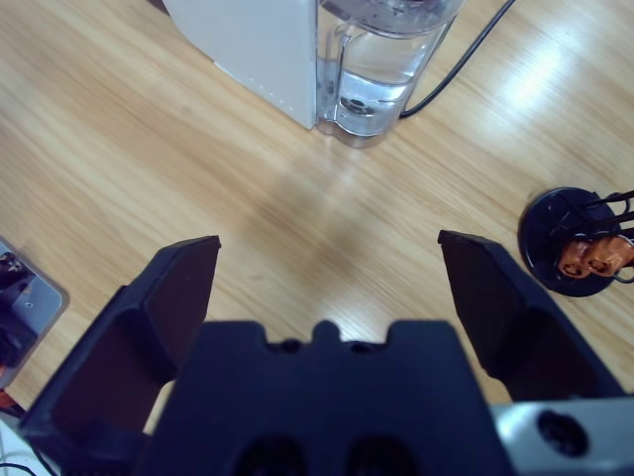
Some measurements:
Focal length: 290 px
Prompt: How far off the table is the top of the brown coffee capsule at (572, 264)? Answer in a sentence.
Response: Its top is 4.6 centimeters up.

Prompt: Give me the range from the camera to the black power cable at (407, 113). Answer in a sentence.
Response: I'd say 30.3 centimeters.

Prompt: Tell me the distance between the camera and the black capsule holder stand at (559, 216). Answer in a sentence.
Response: I'd estimate 29.1 centimeters.

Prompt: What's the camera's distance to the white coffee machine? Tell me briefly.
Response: About 20.3 centimeters from the camera.

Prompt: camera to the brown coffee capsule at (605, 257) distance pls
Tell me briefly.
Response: Somewhere near 22.7 centimeters.

